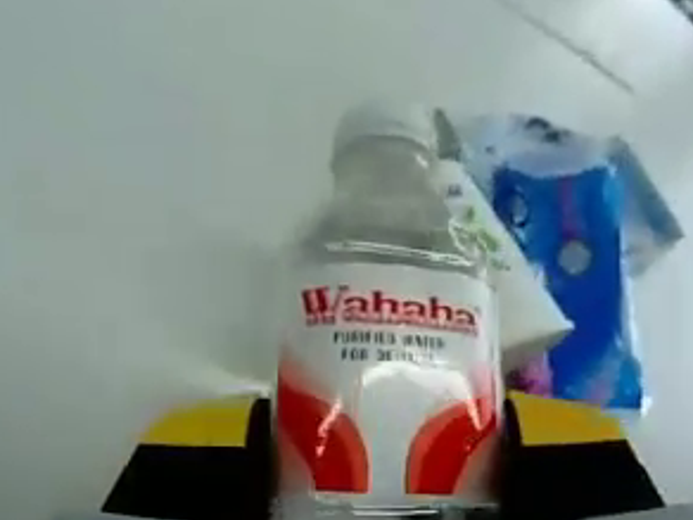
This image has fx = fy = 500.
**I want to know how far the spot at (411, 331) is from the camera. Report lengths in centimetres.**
It's about 9.4 centimetres away.

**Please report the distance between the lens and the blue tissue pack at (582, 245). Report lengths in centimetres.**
24.8 centimetres from the camera.

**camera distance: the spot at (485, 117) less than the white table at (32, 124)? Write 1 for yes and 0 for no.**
0

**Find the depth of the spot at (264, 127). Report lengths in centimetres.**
It's 23.1 centimetres away.

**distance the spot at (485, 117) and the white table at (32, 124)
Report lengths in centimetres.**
Roughly 26.3 centimetres.

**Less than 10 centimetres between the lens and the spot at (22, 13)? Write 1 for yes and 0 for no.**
0

